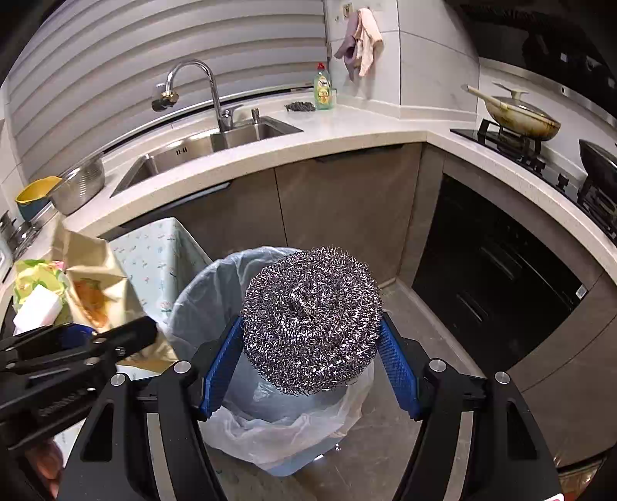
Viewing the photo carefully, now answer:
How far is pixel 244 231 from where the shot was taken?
61.0cm

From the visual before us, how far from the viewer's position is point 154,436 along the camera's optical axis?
6.07 inches

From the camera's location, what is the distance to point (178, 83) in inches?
27.08

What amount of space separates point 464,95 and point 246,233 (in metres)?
1.11

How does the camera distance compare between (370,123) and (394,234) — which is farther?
(394,234)

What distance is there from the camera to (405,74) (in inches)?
23.23

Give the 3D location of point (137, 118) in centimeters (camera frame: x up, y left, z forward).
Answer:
(60.5, 73.9, 69.1)

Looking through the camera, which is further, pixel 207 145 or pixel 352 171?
pixel 207 145

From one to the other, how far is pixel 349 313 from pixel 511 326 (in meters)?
0.80

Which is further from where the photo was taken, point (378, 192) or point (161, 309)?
point (378, 192)

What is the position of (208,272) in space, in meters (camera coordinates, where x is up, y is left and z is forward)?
(-0.018, 0.138, 0.306)

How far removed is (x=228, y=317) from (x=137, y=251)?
0.756 ft

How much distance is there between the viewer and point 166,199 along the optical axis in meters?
0.45

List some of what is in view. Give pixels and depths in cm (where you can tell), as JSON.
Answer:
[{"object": "steel wool scrubber", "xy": [311, 320], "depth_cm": 10.5}, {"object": "trash bin", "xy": [216, 285], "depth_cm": 32.2}, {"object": "metal colander", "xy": [81, 184]}, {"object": "steel sink", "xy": [185, 154], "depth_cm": 80.0}, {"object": "thin plastic liner", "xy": [269, 435], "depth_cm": 16.4}]

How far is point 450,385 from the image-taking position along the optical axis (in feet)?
0.20

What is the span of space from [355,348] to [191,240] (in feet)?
1.63

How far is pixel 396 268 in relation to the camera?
3.533 ft

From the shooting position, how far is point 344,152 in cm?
57.8
